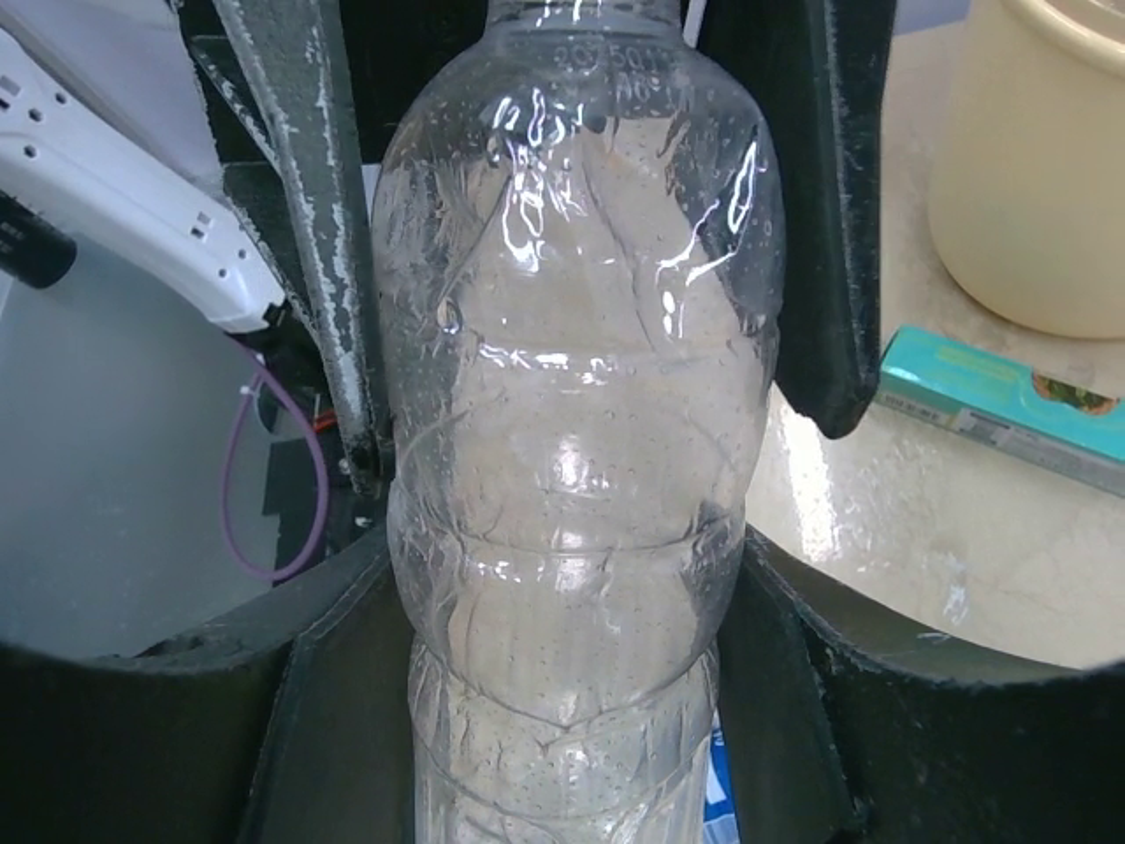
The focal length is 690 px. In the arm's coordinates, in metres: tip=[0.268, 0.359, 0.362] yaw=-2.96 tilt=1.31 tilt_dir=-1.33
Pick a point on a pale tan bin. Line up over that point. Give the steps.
Pale tan bin: at (1045, 176)
Where the gripper would land: (570, 515)
Gap right in the image ≈ 0.212 m
Gap up in the image ≈ 0.224 m
Image right, in the arm's axes = (cos(yaw), sin(yaw)) = (cos(-2.96), sin(-2.96)) = (-0.984, -0.181)
Image up, in the arm's axes = (-sin(yaw), cos(yaw)) = (0.181, -0.984)
Move = gap right × image right + gap up × image up = 0.212 × (-0.984, -0.181) + 0.224 × (0.181, -0.984) = (-0.168, -0.259) m
New position = tip + move = (0.268, 0.359) + (-0.168, -0.259) = (0.100, 0.100) m
Distance to move = √((-0.168)² + (-0.259)²) = 0.309 m
Lined up to begin with (within 0.02 m)? 0.309 ≥ 0.02, so no
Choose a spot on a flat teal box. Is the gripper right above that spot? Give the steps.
Flat teal box: at (1001, 408)
Where the gripper would land: (570, 515)
Gap right in the image ≈ 0.203 m
Gap up in the image ≈ 0.142 m
Image right, in the arm's axes = (cos(yaw), sin(yaw)) = (cos(-2.96), sin(-2.96)) = (-0.984, -0.181)
Image up, in the arm's axes = (-sin(yaw), cos(yaw)) = (0.181, -0.984)
Move = gap right × image right + gap up × image up = 0.203 × (-0.984, -0.181) + 0.142 × (0.181, -0.984) = (-0.174, -0.176) m
New position = tip + move = (0.268, 0.359) + (-0.174, -0.176) = (0.094, 0.183) m
Distance to move = √((-0.174)² + (-0.176)²) = 0.247 m
Lined up (within 0.02 m)? 0.247 ≥ 0.02, so no
